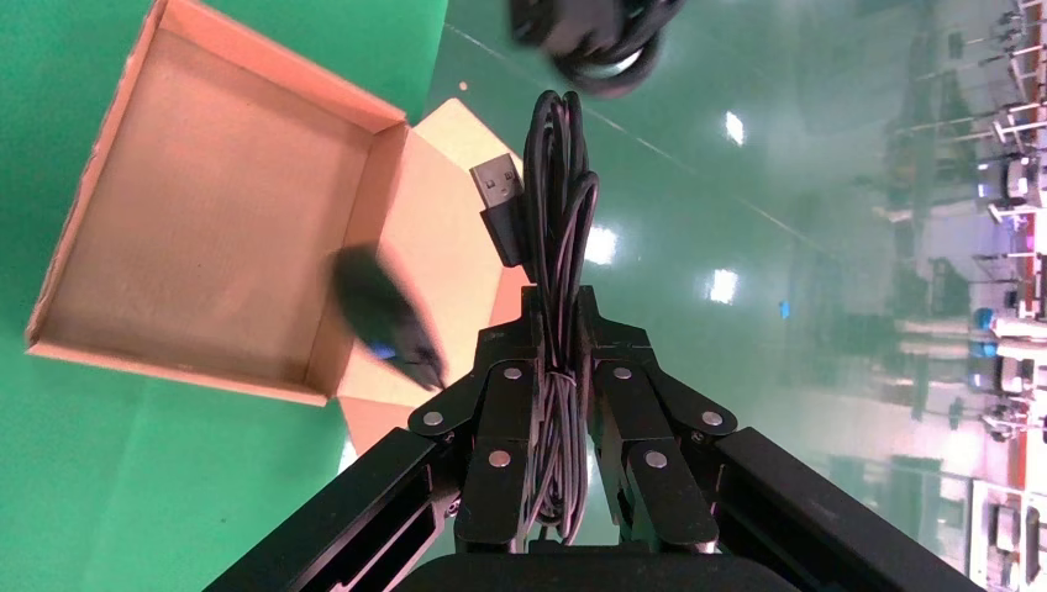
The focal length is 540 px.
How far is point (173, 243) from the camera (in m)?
0.364
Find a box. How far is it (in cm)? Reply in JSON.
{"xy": [259, 167], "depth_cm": 39.8}
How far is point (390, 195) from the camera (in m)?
0.421
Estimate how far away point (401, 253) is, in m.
0.430
